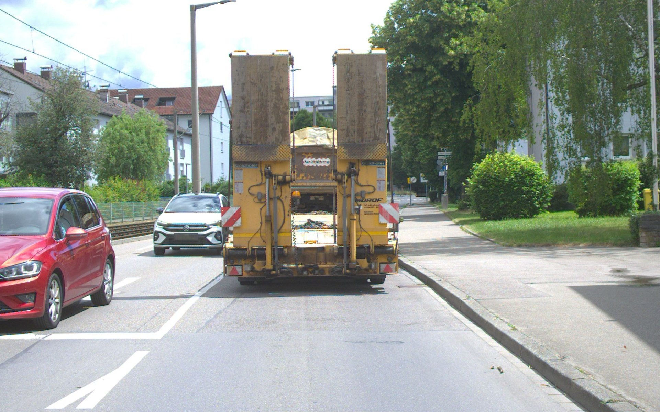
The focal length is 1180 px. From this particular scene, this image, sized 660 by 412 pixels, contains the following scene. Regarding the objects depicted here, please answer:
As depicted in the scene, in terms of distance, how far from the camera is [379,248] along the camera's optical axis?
649 inches

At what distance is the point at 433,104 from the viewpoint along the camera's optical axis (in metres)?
63.1

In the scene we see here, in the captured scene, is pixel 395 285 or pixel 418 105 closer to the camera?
pixel 395 285

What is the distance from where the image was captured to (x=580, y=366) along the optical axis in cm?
1005

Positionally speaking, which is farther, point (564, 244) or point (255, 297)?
point (564, 244)

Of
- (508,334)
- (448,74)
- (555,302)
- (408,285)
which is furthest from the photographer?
(448,74)

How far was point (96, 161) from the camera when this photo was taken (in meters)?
63.0

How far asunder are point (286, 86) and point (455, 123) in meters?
47.6

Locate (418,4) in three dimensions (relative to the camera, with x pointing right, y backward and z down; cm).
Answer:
(486, -6313, -1052)

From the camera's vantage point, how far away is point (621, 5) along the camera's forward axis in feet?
89.5

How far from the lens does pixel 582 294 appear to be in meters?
15.8

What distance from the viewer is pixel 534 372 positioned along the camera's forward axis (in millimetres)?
10460

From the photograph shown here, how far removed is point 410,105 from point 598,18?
36003mm

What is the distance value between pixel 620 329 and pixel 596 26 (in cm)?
1745

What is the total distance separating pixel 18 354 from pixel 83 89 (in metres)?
52.6

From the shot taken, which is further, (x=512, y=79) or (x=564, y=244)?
(x=512, y=79)

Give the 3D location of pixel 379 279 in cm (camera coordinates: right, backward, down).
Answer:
(73, -1664, 110)

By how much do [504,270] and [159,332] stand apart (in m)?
9.18

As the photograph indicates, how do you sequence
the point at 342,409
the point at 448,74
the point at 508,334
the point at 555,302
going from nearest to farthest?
1. the point at 342,409
2. the point at 508,334
3. the point at 555,302
4. the point at 448,74

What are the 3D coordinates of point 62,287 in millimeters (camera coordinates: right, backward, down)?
(-2958, -13130, 946)

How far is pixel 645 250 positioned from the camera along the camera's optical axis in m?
26.1

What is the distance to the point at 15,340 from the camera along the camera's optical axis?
1258 cm

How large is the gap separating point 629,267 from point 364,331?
917cm
